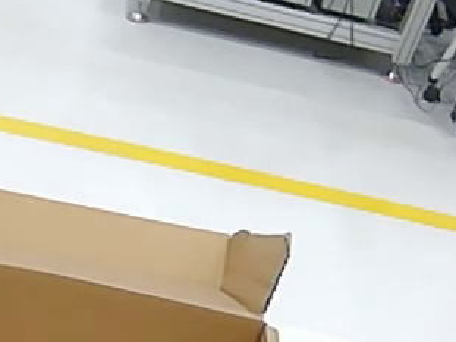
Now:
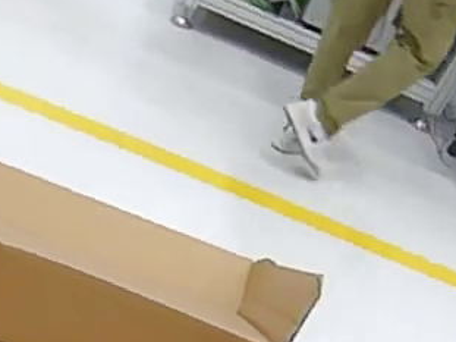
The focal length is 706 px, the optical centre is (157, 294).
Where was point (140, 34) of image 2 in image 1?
[97, 36]
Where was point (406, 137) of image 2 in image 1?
[380, 91]
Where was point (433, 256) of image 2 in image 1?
[423, 203]
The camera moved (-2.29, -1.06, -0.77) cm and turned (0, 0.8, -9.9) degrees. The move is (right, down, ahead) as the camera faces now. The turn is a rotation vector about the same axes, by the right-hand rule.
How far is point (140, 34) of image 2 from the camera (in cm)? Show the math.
Same point in image 1: (97, 36)
Lens distortion: small
With the camera's turn undone = (97, 36) rotated by (0, -0.8, 9.9) degrees = (132, 28)
Disparity in x = 132 − 140 = -8 px, too small to triangulate
Depth ≈ 252.6 cm
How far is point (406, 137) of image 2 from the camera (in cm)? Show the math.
Same point in image 1: (380, 91)
Lens distortion: too large to triangulate
Depth ≈ 262.2 cm
